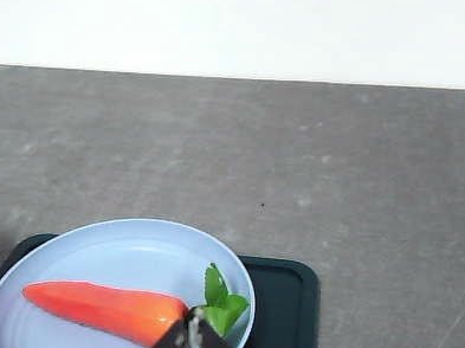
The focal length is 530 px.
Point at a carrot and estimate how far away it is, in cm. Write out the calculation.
Position in the image: (136, 315)
Edges: (100, 328), (107, 286)
Size in the image = √((107 − 100)² + (328 − 286)²) = 43 px
Actual size ≈ 3.1 cm
Depth = focal length × actual size ÷ size in the image = 530 × 3.1 ÷ 43 = 38.2 cm
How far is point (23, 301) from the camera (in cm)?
41.9
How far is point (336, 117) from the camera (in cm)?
66.0
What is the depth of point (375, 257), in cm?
46.6
